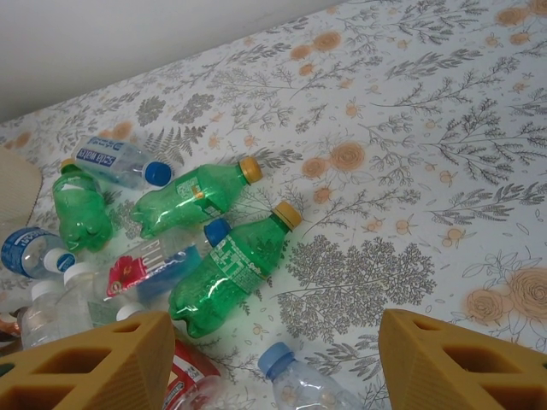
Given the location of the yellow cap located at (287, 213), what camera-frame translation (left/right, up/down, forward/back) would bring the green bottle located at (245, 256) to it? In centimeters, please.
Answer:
4.1 centimeters right, then 4.0 centimeters up, then 2.0 centimeters forward
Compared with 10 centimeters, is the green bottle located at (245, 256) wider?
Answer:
no
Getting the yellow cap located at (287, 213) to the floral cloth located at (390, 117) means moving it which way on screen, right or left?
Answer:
right
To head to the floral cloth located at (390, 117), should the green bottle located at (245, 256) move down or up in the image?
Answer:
up
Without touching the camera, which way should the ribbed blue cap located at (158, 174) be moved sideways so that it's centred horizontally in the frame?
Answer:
right
